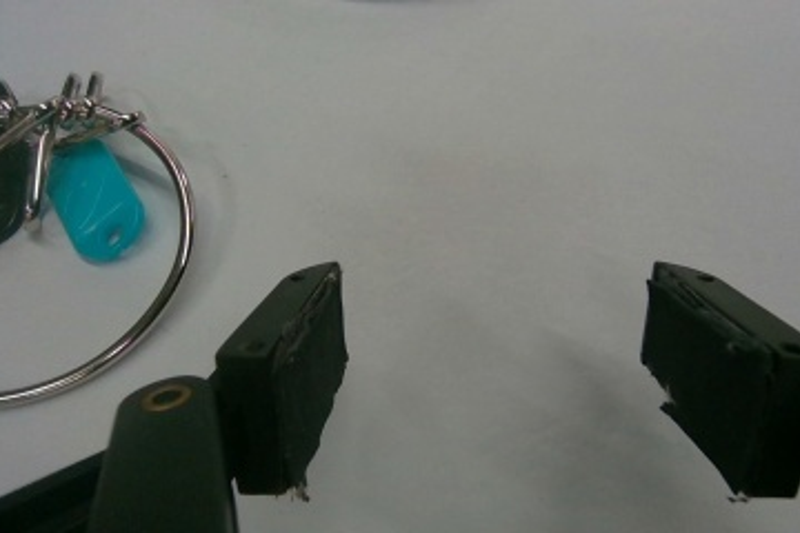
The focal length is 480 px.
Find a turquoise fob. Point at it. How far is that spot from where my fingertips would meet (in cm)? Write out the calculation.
Where the fingertips would meet: at (490, 303), depth ~ 11.2 cm
Turquoise fob: at (94, 200), depth ~ 13.6 cm
Forward = object depth - fingertip depth = 13.6 - 11.2 = 2.4 cm
Right of the fingertips ~ -11.0 cm
Down from the fingertips ~ -2.7 cm
Straight-line distance = sqrt(forward**2 + right**2 + down**2) = sqrt(2.4**2 + (-11.0)**2 + (-2.7)**2) = 11.6 cm
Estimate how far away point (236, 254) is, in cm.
13.6
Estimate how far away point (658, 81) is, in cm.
17.4
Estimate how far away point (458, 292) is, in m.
0.130
